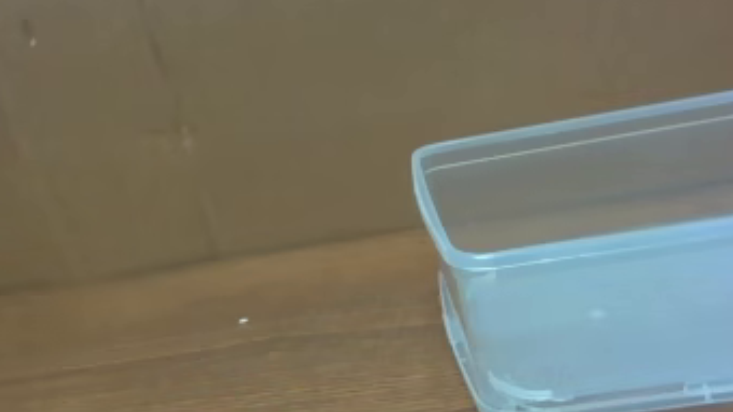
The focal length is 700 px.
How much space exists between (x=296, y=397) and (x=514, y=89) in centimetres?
31.7

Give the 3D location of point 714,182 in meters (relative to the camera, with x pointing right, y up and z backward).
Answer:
(0.242, 0.015, -0.518)

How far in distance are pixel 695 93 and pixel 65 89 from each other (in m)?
0.520

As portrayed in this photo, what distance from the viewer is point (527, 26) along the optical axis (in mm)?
577

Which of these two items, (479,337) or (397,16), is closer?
(479,337)

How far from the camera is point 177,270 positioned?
2.094ft

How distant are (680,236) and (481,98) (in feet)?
0.953

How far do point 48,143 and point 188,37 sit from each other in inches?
6.30

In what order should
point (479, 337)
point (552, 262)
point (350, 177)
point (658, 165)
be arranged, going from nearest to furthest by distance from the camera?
point (552, 262), point (479, 337), point (658, 165), point (350, 177)

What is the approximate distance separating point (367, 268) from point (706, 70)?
31.3cm

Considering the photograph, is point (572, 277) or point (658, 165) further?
point (658, 165)

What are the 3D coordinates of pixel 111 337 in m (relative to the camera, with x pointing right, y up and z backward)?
(-0.205, -0.105, -0.537)

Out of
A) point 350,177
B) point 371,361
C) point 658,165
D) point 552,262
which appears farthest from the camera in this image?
point 350,177

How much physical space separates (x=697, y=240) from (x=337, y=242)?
0.357 metres

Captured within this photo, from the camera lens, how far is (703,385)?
376mm

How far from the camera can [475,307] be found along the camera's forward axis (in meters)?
0.347

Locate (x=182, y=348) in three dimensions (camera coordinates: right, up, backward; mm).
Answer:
(-138, -106, -506)

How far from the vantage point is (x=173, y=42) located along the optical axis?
571 mm

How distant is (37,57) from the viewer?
57.0 centimetres

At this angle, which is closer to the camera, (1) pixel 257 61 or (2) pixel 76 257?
(1) pixel 257 61

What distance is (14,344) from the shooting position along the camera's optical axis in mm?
554

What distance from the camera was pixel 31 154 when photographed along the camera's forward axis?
0.601m

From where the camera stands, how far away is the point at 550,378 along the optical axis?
0.374 meters
